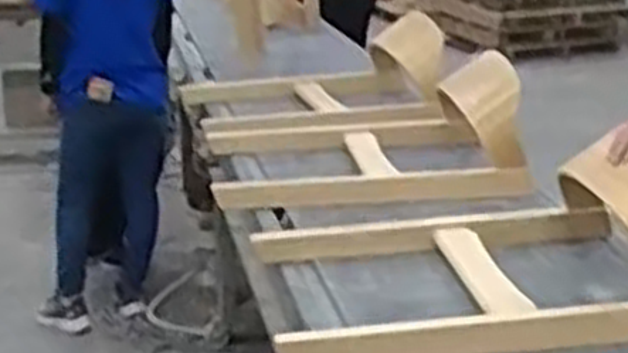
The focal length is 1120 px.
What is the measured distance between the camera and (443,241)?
209.4cm

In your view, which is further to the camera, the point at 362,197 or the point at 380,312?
the point at 362,197

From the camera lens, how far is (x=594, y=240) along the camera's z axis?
2180mm

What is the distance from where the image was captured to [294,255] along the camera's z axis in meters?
2.167

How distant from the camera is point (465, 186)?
247.5cm

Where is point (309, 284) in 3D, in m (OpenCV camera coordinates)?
(-0.007, 0.206, 2.150)

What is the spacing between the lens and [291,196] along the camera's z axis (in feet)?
7.926

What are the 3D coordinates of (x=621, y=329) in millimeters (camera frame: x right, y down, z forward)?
(466, 233, 1675)

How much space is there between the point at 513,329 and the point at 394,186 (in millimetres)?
832

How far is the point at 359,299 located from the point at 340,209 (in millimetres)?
372

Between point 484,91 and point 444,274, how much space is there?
1.924 ft

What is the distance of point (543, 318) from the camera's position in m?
1.659

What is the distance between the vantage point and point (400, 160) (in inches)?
109.80

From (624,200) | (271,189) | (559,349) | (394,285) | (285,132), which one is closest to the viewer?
(559,349)

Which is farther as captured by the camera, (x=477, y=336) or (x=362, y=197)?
(x=362, y=197)

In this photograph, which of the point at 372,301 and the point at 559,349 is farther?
the point at 372,301

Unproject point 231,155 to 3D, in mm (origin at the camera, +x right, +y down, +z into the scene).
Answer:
(-204, -53, 2838)

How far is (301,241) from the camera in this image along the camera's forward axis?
85.29 inches

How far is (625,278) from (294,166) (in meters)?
1.003

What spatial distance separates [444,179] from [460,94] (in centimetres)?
22.3

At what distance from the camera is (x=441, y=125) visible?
8.858ft

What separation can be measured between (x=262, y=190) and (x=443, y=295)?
52.5cm

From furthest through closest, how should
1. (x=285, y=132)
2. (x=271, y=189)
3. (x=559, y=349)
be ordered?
1. (x=285, y=132)
2. (x=271, y=189)
3. (x=559, y=349)
